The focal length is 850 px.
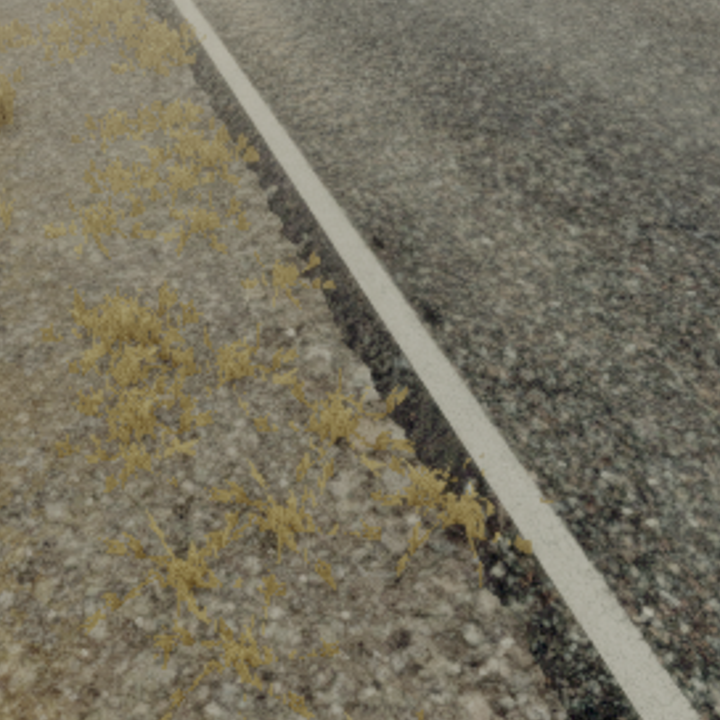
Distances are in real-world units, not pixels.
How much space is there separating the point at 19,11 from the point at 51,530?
689 cm

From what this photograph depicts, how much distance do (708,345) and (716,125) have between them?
7.45 feet

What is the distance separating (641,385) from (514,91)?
303 centimetres

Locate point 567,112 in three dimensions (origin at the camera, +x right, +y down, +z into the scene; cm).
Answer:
(140, -176, 609)

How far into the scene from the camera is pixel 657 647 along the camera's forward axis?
3264 millimetres

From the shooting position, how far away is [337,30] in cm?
731

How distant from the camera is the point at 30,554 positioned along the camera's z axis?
11.5ft

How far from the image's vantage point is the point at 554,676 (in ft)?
10.7

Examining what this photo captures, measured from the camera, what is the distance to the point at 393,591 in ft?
11.5

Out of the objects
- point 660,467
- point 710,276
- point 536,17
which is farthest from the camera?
point 536,17

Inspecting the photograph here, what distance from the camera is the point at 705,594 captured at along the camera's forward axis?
11.2 feet

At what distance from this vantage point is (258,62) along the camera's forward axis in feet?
22.6

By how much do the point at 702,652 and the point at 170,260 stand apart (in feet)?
10.8

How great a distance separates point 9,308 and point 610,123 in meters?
4.13

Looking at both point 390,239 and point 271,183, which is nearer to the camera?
point 390,239

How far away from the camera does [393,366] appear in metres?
4.31

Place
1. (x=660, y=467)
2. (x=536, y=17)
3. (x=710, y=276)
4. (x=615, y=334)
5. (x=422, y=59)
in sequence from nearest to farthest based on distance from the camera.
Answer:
(x=660, y=467) → (x=615, y=334) → (x=710, y=276) → (x=422, y=59) → (x=536, y=17)

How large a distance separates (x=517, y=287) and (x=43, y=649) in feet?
9.52

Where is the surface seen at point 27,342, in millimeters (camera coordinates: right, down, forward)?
(-1833, -96, 4441)

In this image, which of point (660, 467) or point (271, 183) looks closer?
point (660, 467)

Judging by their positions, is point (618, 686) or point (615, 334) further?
point (615, 334)

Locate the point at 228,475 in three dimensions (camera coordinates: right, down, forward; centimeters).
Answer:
(-61, 51, 388)

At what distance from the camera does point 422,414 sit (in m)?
4.08
